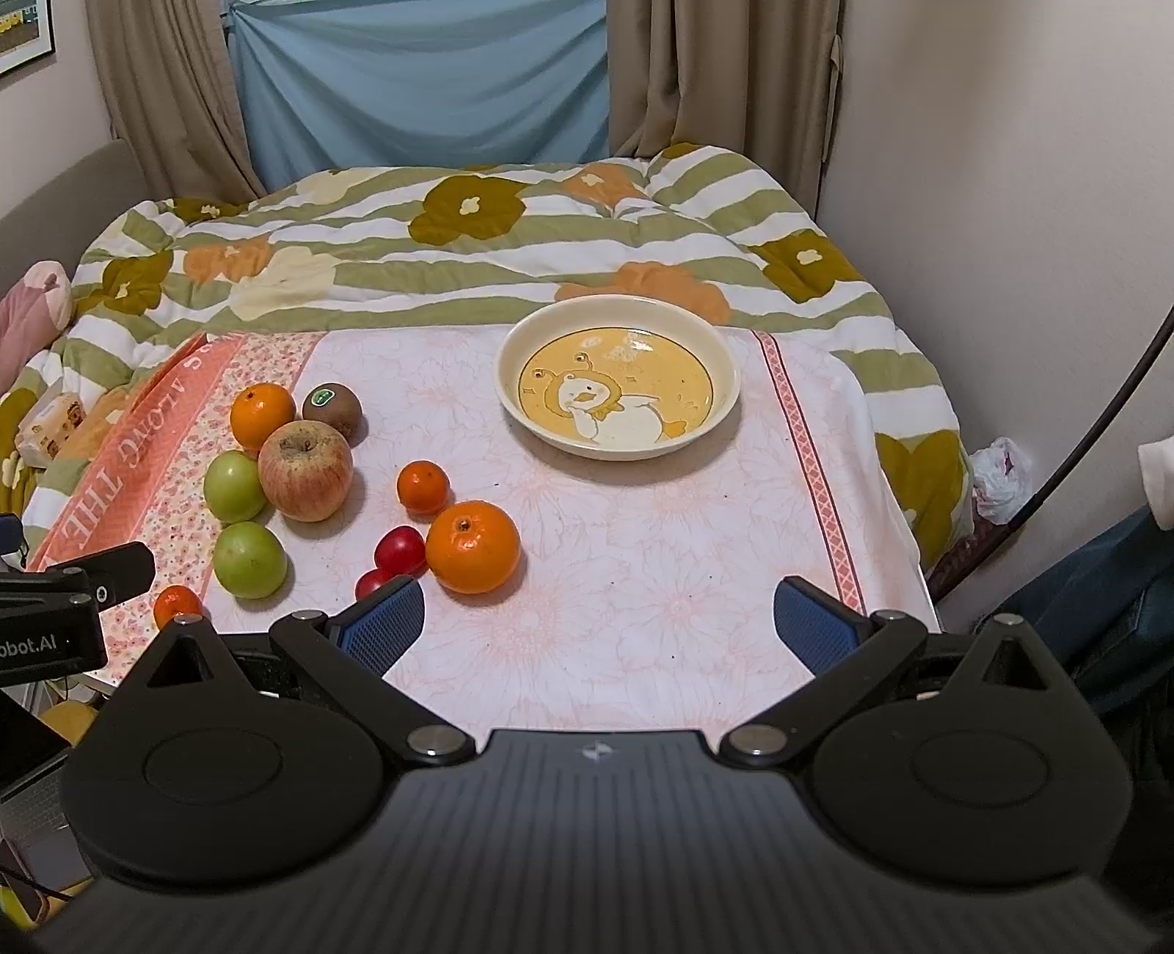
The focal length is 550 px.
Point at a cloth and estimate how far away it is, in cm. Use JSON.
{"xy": [735, 74], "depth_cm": 112.1}
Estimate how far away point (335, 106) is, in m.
1.28
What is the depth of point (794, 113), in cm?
126.6
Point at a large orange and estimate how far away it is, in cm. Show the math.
Pixel: (475, 548)
Edge pixels: (425, 547), (520, 547)
Size in the image = 520 - 425 = 95 px
True size ~ 5.9 cm
Distance = focal length * true size / size in the image = 550 * 5.9 / 95 = 34.2 cm
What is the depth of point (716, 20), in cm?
100.1
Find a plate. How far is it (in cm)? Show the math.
Pixel: (605, 376)
Edge pixels: (495, 372), (739, 381)
Size in the image = sqrt((739 - 495)**2 + (381 - 372)**2) = 244 px
True size ~ 19.6 cm
Distance = focal length * true size / size in the image = 550 * 19.6 / 244 = 44.2 cm
